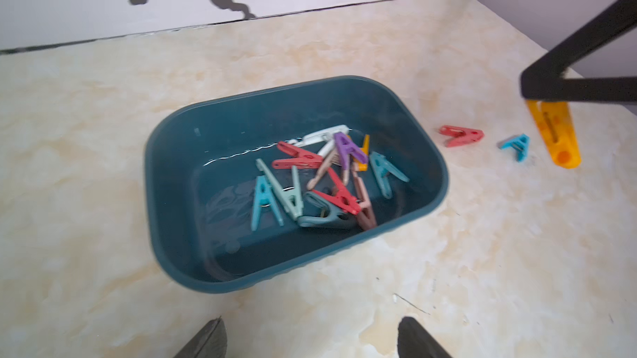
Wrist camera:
to reach the dark teal storage box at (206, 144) the gripper should move how much each direction in its frame
Answer in cm. -> Roughly 10.4 cm to the left, 2.8 cm up and 18.1 cm forward.
How far in front of the tool tip does the red clothespin at (306, 160) sit along the gripper's axis, ignoring sideways offset in cm? -> The red clothespin at (306, 160) is 19.1 cm ahead.
Does the hand's line of travel pass the red clothespin at (306, 160) at a distance of 2 cm or less? Yes or no? -> Yes.
